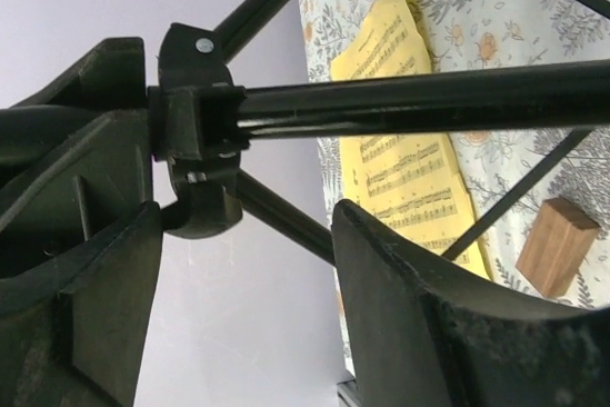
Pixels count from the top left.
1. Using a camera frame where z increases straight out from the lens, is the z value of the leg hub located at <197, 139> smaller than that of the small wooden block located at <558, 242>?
yes
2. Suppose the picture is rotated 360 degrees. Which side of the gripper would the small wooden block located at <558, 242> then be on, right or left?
right
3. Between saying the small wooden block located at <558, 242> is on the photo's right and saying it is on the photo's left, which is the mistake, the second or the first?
the second
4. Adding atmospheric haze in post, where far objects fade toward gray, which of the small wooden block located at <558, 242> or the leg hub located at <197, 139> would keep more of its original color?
the leg hub
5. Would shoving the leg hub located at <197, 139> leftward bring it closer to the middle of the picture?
no
